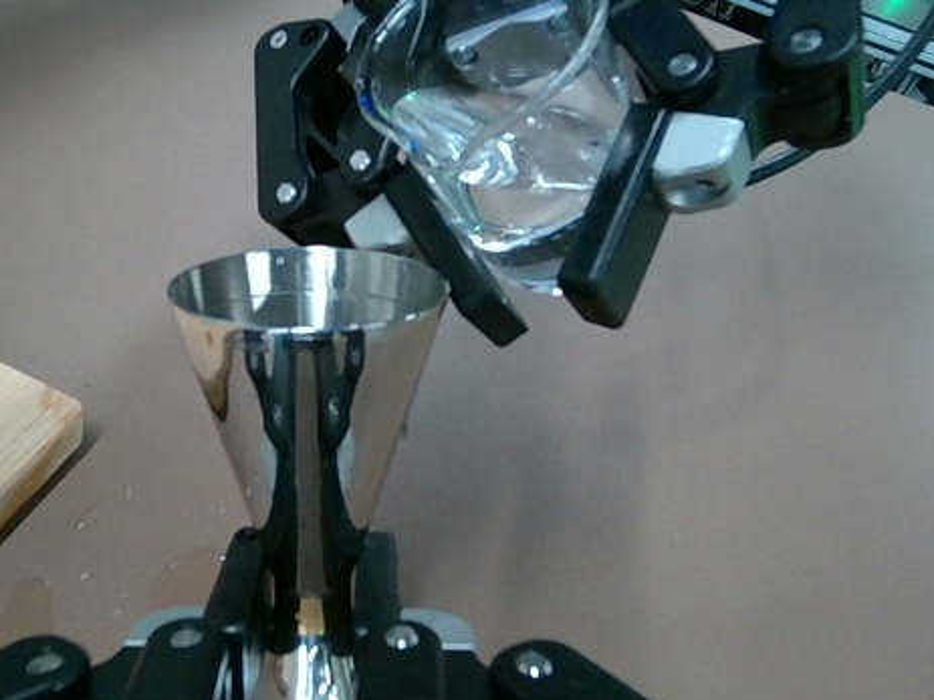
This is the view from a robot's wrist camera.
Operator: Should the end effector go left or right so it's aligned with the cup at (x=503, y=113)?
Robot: right
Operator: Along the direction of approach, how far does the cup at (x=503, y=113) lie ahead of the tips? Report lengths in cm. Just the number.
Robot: 1.9
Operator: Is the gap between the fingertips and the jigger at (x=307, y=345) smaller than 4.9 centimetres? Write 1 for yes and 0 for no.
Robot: 0
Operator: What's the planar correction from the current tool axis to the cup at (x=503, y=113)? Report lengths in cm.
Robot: right 4.2 / up 9.9
